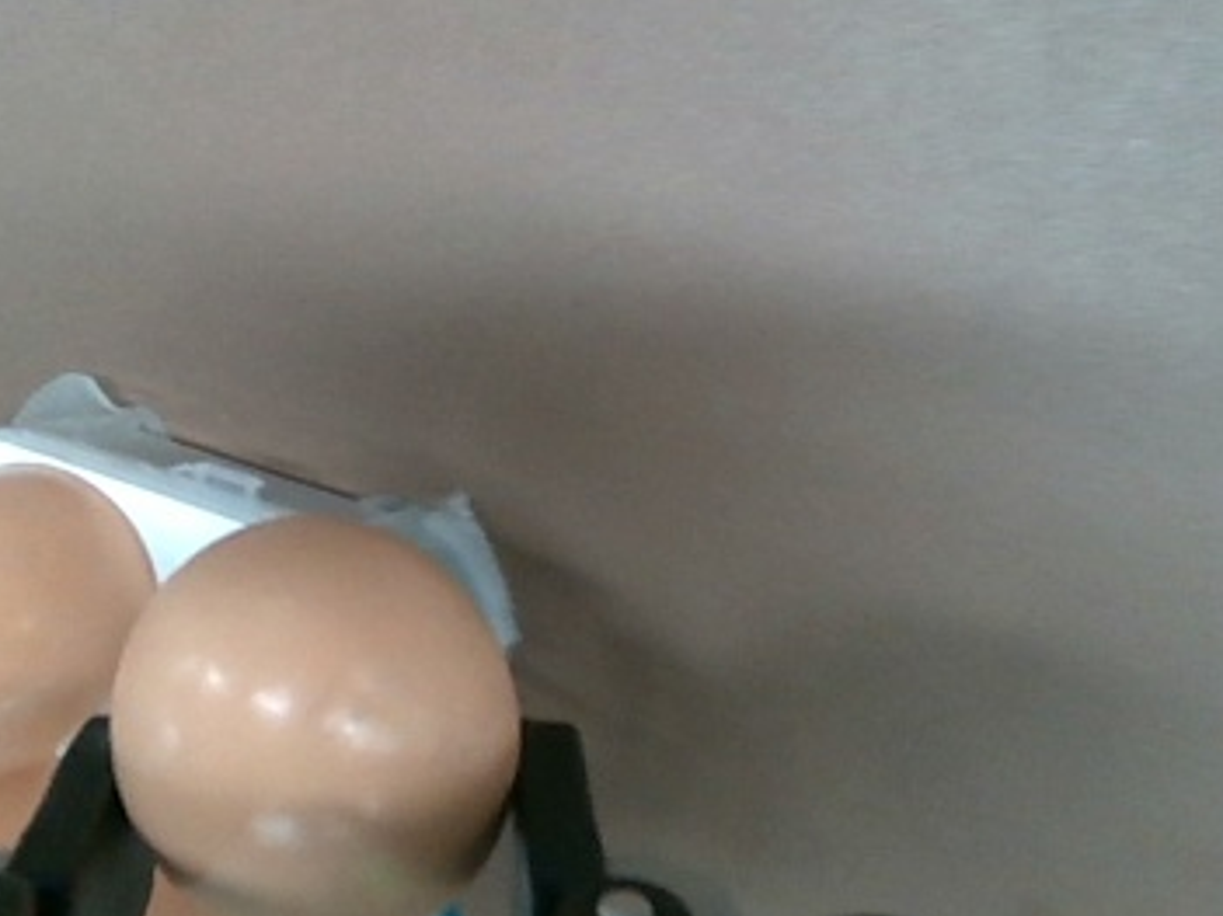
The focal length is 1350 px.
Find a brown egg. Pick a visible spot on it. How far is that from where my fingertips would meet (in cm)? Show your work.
Where the fingertips would meet: at (338, 799), depth ≈ 16.4 cm
Brown egg: at (315, 712), depth ≈ 13.0 cm
Forward = object depth - fingertip depth = 13.0 - 16.4 = -3.4 cm
Right of the fingertips ≈ 0.0 cm
Down from the fingertips ≈ -2.1 cm
Distance = √(forward² + right² + down²) = √((-3.4)² + 0.0² + (-2.1)²) = 4.0 cm
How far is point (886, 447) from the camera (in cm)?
20.7
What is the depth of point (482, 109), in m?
0.222
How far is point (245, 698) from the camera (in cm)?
13.1
